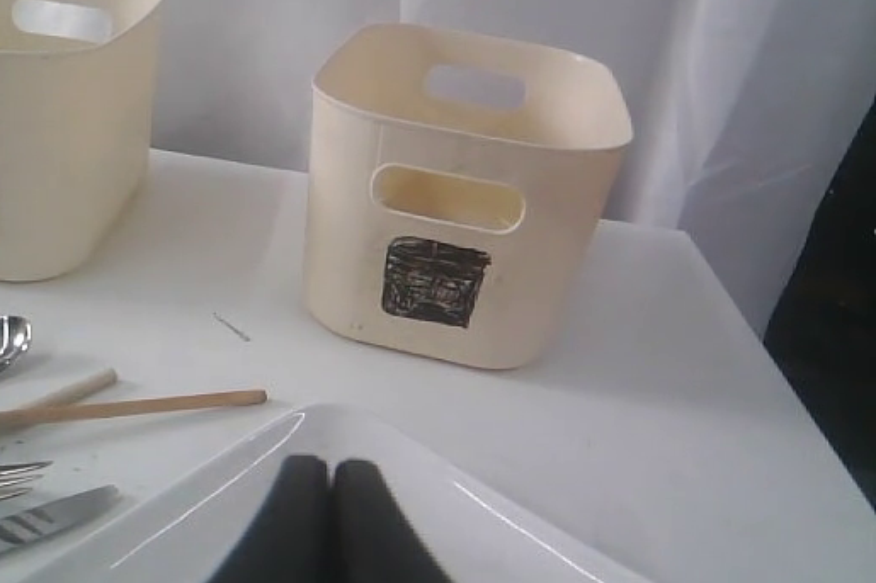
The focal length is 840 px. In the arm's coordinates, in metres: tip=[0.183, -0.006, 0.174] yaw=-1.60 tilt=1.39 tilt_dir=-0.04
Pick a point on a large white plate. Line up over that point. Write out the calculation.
Large white plate: pixel (553, 563)
Going straight down, the gripper lands: below the picture
Gap right in the picture ≈ 0.111 m
Gap up in the picture ≈ 0.154 m
Picture right, in the arm's axes = (cos(yaw), sin(yaw)) = (cos(-1.60), sin(-1.60)) = (-0.029, -1.000)
Picture up, in the arm's axes = (-sin(yaw), cos(yaw)) = (1.000, -0.029)
Move = gap right × picture right + gap up × picture up = 0.111 × (-0.029, -1.000) + 0.154 × (1.000, -0.029) = (0.151, -0.115) m
New position = tip + move = (0.183, -0.006) + (0.151, -0.115) = (0.334, -0.121) m
Distance to move = √(0.151² + (-0.115)²) = 0.190 m
Lined up to begin with (within 0.02 m)? 0.190 ≥ 0.02, so no
